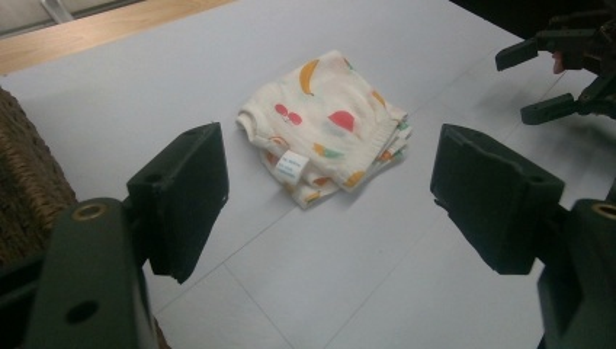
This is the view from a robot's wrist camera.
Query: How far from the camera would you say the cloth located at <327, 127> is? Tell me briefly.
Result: Depth: 30.7 centimeters.
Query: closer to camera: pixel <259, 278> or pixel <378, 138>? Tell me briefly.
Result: It looks like pixel <259, 278> is nearer.
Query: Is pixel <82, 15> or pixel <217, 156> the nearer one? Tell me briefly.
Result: It looks like pixel <217, 156> is nearer.
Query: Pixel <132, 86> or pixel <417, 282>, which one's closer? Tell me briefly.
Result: Pixel <417, 282> is closer to the camera.
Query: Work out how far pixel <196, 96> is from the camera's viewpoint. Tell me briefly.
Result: I'd say 33.0 centimeters.
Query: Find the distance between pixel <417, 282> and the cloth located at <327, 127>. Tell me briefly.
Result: Close to 15.9 centimeters.
